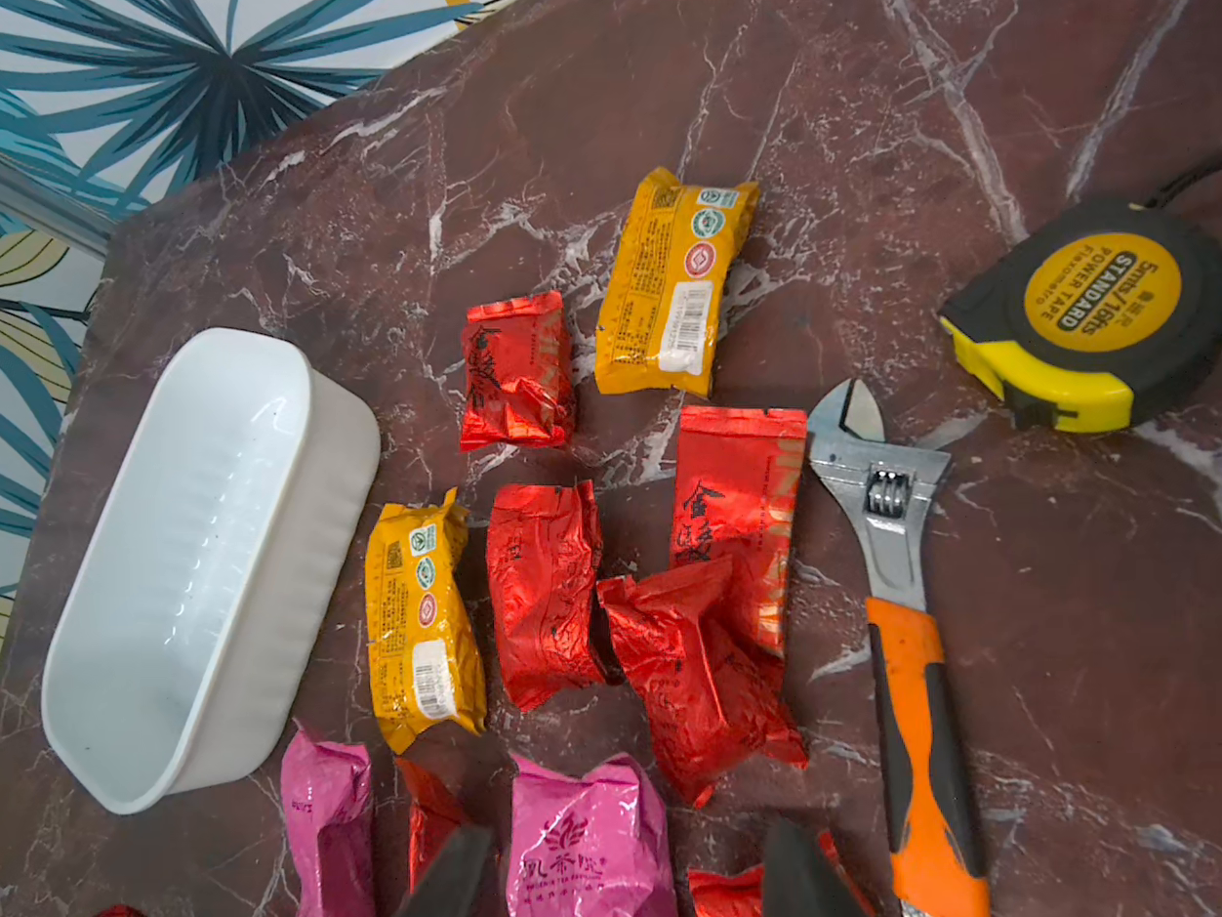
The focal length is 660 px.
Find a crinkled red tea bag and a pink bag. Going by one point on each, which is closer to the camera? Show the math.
Crinkled red tea bag: pixel (519, 399), depth ≈ 31.8 cm
Pink bag: pixel (591, 871), depth ≈ 23.4 cm
Comparison: 23.4 < 31.8
Closer to the camera: pink bag
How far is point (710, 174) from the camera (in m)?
0.344
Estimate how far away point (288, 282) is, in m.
0.504
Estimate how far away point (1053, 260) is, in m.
0.225
